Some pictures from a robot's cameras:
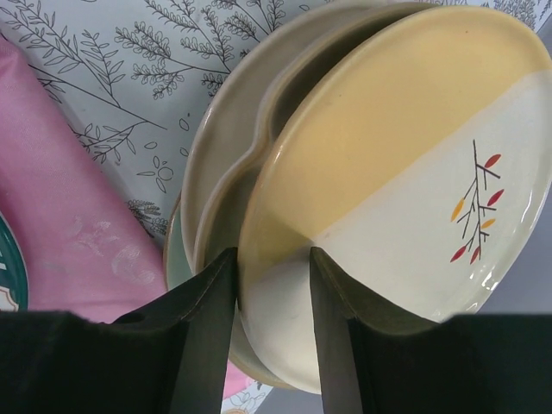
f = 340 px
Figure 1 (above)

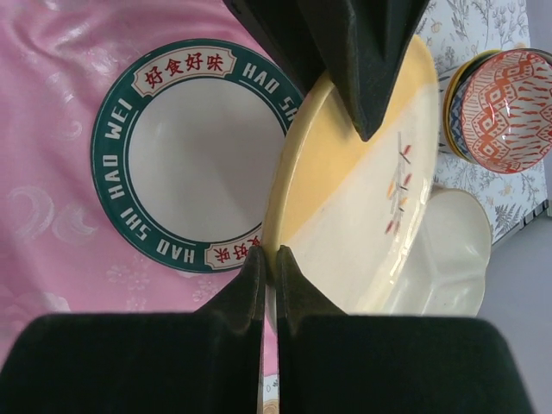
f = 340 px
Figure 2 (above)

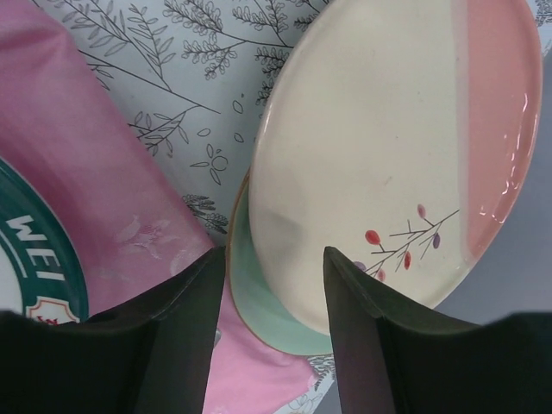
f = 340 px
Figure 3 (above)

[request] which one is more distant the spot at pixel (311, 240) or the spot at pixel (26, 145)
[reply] The spot at pixel (311, 240)
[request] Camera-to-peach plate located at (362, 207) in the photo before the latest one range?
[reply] 0.202 metres
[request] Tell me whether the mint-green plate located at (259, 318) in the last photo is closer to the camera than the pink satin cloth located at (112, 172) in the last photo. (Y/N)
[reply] N
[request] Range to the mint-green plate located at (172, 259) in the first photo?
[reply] 0.190 metres
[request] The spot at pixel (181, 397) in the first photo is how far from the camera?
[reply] 0.066 metres
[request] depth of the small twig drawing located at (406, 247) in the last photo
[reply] 0.211 metres
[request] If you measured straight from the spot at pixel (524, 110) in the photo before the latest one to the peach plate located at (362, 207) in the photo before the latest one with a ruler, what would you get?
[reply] 0.289 metres
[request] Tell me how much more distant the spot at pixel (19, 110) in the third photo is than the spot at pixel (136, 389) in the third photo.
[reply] 0.054 metres
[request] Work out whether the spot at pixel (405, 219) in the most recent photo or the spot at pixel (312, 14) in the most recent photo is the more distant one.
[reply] The spot at pixel (405, 219) in the most recent photo
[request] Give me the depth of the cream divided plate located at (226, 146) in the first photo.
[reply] 0.151 metres
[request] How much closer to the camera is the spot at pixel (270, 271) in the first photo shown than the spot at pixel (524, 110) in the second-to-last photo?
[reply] 0.223 metres
